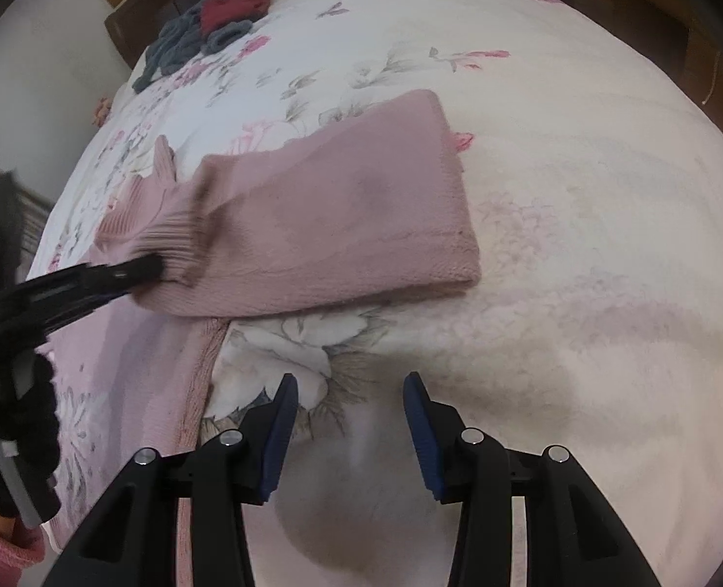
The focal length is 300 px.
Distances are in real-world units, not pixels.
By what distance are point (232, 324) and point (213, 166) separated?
0.172 meters

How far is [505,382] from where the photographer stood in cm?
11.2

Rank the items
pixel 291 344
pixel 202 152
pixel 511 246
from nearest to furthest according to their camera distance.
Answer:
1. pixel 511 246
2. pixel 291 344
3. pixel 202 152

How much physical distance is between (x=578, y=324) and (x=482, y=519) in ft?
0.322

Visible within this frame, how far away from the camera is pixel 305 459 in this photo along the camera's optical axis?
130 millimetres

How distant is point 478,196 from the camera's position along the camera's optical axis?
0.483 ft

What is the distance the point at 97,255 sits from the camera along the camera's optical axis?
13.67 inches

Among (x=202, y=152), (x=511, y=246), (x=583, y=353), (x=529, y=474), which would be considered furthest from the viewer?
(x=202, y=152)

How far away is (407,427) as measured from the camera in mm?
121

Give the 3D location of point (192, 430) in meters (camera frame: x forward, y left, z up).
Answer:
(0.151, 0.105, -0.085)

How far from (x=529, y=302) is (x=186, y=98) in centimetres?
71.6

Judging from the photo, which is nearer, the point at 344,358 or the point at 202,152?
the point at 344,358

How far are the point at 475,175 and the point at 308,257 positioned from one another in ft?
0.345

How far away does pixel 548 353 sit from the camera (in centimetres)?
10.8

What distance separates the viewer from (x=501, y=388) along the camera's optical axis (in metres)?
0.112

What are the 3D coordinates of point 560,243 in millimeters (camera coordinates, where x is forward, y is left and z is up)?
(122, -97, 25)

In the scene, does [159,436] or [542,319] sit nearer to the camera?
[542,319]

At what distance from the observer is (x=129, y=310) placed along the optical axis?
23.1 centimetres

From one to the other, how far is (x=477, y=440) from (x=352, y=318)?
3.47 inches

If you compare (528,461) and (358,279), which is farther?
(358,279)

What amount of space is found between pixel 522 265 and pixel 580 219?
0.153ft

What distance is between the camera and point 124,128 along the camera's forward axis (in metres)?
0.588

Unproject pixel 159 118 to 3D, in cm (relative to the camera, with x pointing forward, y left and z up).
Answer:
(48.4, 45.5, 40.7)
